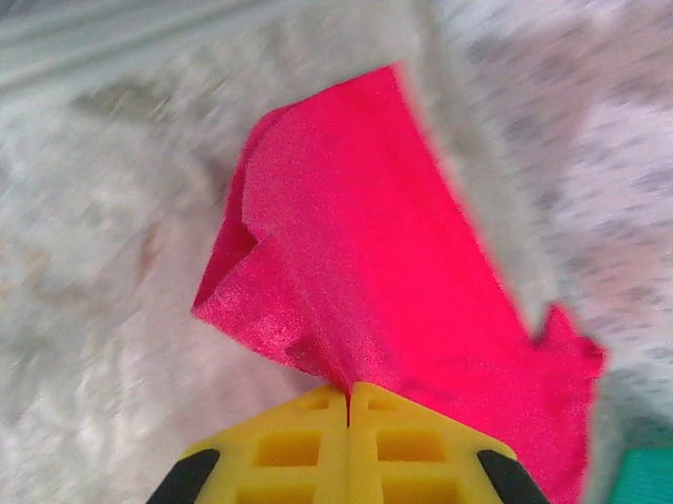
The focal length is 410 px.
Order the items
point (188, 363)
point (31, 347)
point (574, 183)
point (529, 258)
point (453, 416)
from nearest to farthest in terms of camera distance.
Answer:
1. point (31, 347)
2. point (188, 363)
3. point (453, 416)
4. point (574, 183)
5. point (529, 258)

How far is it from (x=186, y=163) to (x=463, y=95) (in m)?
0.377

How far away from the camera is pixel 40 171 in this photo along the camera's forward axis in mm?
263

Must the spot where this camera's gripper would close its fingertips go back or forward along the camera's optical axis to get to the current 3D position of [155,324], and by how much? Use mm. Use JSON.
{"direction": "forward", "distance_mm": 203}

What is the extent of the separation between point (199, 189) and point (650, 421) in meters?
0.832

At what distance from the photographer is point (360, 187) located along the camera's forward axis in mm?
405

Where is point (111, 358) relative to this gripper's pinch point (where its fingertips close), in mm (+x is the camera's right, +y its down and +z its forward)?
(-158, 37, 186)

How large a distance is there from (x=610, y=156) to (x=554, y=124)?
0.077 meters

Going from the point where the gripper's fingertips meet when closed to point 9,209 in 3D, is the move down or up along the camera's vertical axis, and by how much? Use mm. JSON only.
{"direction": "up", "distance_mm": 62}

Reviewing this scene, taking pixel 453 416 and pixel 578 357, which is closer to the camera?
pixel 453 416

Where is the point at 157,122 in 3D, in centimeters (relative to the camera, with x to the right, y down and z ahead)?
(-13.9, -9.8, 30.8)

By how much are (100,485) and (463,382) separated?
1.155 feet

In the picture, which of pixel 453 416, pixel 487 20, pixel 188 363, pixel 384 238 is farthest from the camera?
pixel 487 20

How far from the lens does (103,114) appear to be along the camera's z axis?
0.287 metres

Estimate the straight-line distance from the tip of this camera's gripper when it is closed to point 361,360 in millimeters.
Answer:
293

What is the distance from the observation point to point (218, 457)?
0.065 m

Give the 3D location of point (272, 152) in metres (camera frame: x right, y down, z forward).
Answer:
(-0.059, -0.086, 0.354)

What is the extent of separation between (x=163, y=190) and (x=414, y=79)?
32.0 centimetres

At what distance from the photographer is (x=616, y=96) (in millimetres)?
462

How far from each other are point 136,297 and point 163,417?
8.8 cm

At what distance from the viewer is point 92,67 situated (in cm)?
28.6

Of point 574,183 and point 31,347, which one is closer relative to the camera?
point 31,347

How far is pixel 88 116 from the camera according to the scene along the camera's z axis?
281mm

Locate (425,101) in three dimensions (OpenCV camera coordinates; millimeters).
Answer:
(99, -180, 489)

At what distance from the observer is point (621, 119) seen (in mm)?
471

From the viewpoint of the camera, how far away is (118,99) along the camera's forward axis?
0.293 m

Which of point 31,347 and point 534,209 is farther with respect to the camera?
point 534,209
